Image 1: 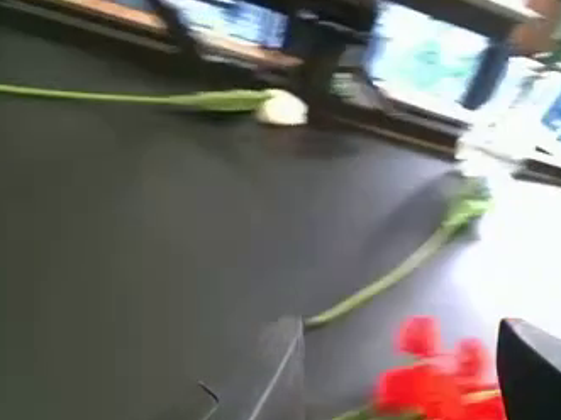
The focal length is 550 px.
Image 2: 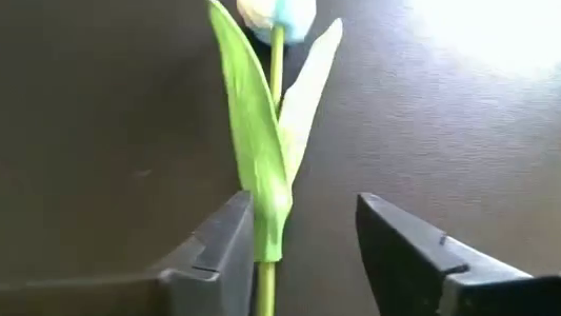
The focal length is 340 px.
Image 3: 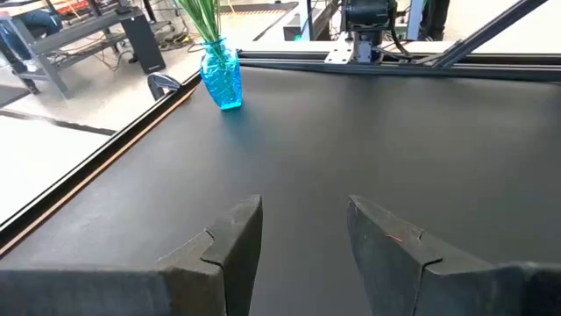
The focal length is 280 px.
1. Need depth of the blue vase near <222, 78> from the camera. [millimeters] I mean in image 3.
505
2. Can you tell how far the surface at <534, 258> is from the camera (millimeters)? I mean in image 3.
261
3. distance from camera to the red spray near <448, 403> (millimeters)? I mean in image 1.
234
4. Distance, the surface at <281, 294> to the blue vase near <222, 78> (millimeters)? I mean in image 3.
375
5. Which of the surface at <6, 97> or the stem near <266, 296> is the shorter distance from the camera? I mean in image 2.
stem near <266, 296>
